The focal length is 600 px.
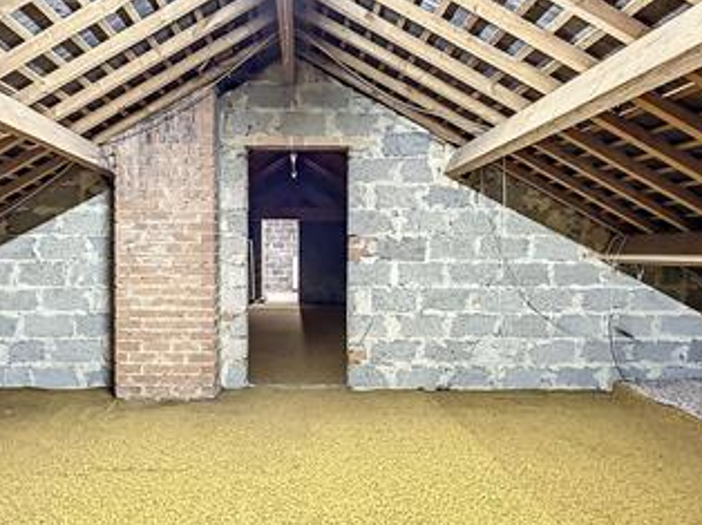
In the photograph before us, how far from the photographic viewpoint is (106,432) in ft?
12.3

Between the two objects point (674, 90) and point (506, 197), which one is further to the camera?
point (506, 197)

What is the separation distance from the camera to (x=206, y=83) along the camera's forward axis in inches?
173

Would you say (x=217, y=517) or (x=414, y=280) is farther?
(x=414, y=280)

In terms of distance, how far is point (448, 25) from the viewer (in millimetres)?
3201

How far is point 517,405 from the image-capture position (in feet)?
15.2

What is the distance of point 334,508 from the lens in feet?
9.05

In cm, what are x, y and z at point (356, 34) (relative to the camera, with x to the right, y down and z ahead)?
(2, -147, 392)

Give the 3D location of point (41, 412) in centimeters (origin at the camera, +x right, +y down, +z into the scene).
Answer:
(-222, 107, 412)

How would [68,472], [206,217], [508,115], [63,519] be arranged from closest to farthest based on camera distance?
[63,519], [68,472], [508,115], [206,217]

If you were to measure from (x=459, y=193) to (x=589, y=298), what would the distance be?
4.43 ft

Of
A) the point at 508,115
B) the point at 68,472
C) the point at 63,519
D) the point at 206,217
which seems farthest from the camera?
the point at 206,217

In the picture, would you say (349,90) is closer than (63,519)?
No

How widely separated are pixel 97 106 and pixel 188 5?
1.14 meters

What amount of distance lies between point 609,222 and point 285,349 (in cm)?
369

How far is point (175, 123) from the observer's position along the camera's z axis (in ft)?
14.8

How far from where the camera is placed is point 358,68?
14.4ft

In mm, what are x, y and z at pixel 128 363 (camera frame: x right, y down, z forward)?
(-1726, 775, 4505)

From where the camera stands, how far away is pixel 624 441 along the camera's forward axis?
12.7 feet

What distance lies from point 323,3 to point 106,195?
2.32m

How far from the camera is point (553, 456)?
11.7 feet

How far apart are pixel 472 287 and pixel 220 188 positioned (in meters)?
2.20

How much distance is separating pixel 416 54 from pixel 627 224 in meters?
2.24
